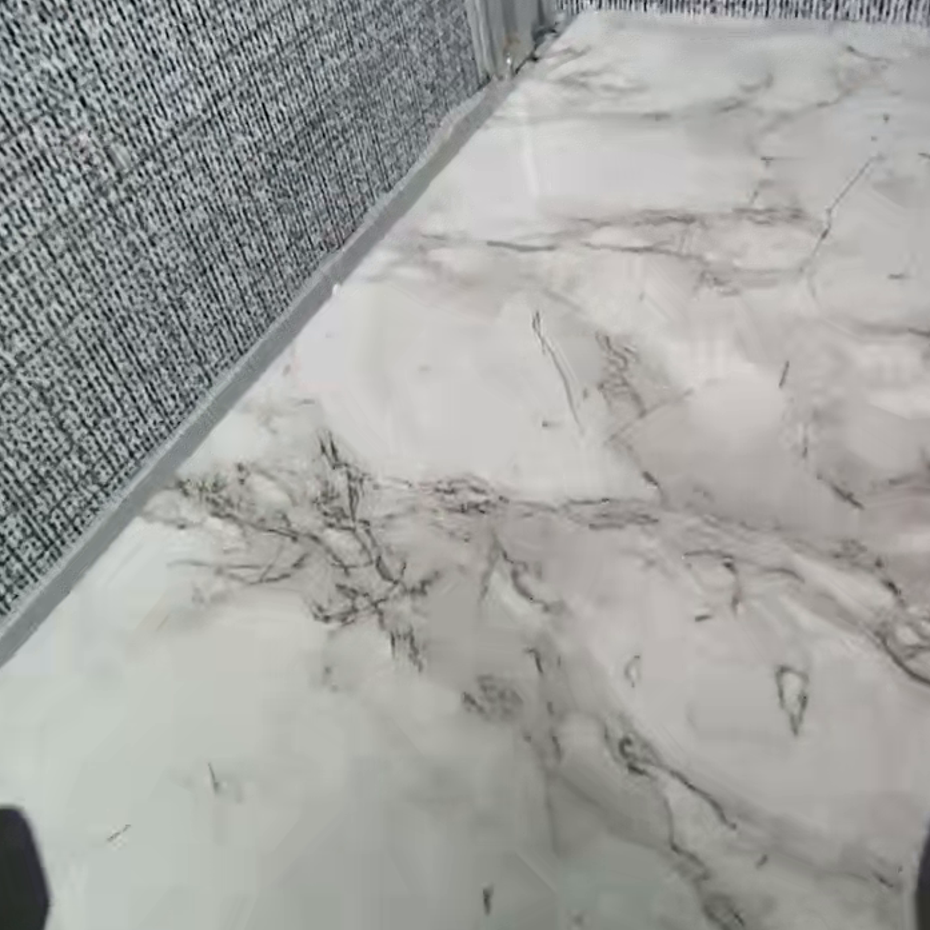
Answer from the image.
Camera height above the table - 8.4 inches
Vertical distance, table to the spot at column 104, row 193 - 2.0 inches
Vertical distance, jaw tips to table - 4.5 inches
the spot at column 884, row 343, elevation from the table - 0.0 inches
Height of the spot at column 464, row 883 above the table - 0.0 inches
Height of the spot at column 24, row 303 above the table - 1.5 inches
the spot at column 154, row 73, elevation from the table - 3.0 inches
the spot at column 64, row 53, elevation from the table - 4.0 inches
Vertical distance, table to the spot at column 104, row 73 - 3.5 inches
